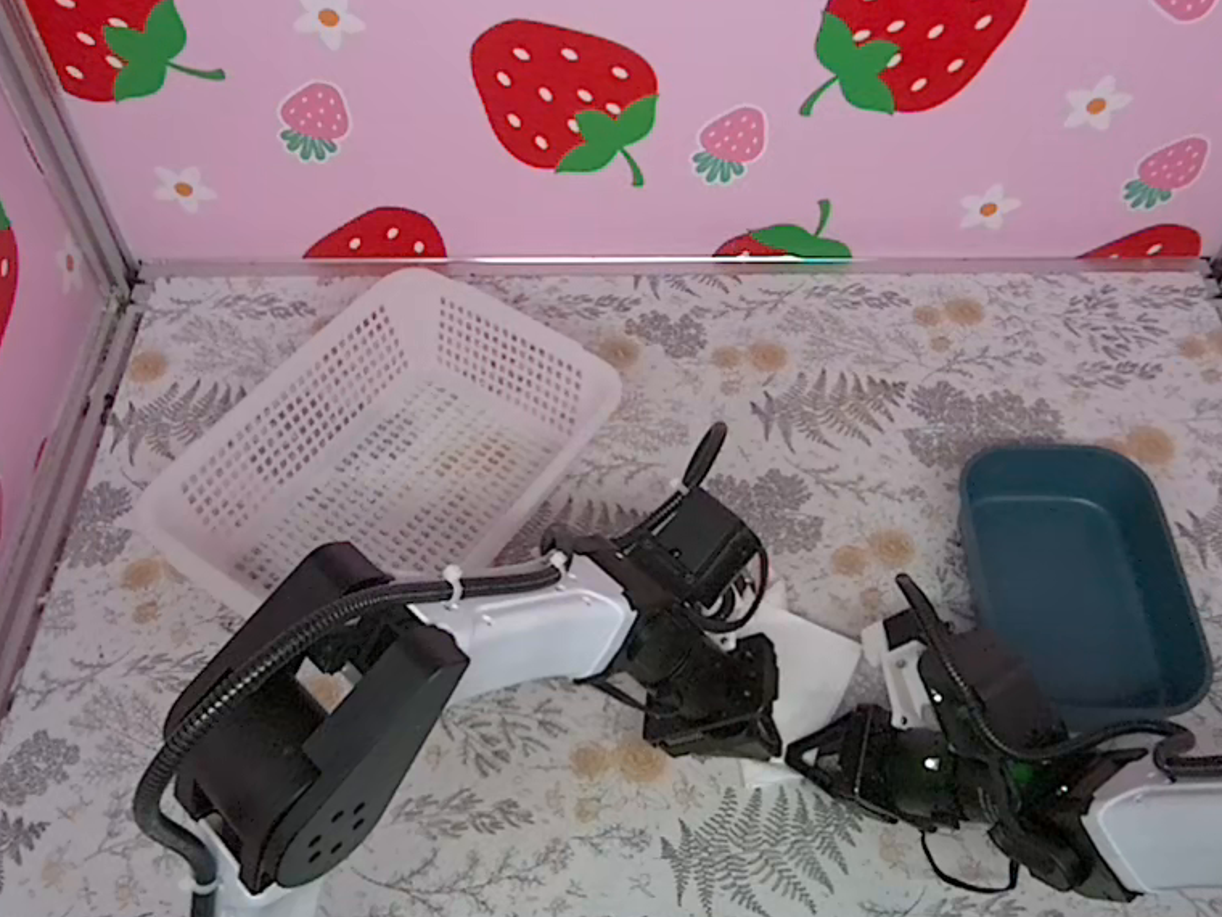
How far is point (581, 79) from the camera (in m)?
1.114
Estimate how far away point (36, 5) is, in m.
1.036
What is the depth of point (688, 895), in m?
0.845
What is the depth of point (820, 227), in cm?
124.9
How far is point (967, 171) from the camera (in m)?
1.187
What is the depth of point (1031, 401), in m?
1.138
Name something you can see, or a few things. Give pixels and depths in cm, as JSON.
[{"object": "dark teal plastic bin", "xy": [1074, 557], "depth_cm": 101.0}]
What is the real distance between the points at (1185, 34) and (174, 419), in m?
1.009
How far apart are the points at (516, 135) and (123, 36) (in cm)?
37.0
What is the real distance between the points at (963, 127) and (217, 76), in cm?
72.1
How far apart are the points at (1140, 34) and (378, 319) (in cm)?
74.7
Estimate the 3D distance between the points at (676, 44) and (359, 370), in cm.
42.0
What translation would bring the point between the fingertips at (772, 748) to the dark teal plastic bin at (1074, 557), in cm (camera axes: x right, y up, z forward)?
27.6, 12.8, 11.6
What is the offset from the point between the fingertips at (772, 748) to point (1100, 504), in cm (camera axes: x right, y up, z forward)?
30.6, 17.2, 13.6
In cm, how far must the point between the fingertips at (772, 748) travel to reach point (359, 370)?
49.5
